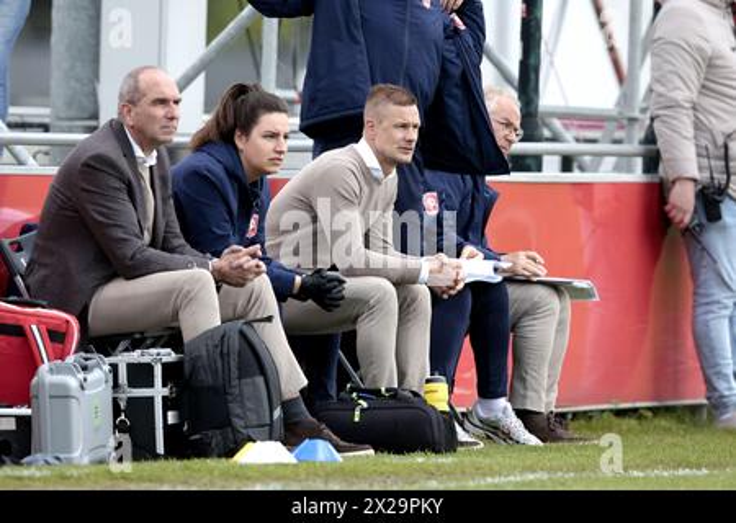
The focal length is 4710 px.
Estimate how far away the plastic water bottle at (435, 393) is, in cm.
1929.7
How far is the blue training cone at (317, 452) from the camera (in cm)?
1707.8
